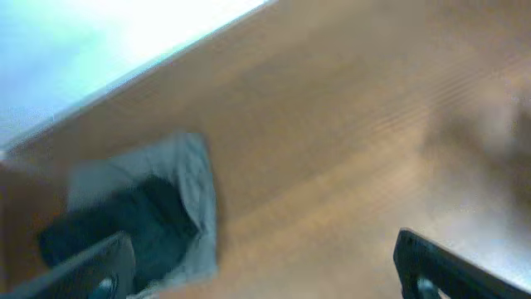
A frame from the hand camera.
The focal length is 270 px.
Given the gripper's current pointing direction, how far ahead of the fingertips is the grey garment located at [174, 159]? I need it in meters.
0.368 m forward.
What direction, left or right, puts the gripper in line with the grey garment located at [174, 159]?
It's left for the grey garment located at [174, 159].
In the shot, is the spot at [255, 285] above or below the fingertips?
In the shot, the spot at [255, 285] is below the fingertips.
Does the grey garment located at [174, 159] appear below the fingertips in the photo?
No.
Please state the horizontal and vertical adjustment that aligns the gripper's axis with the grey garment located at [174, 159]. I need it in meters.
Go 0.171 m left and 0.162 m down.
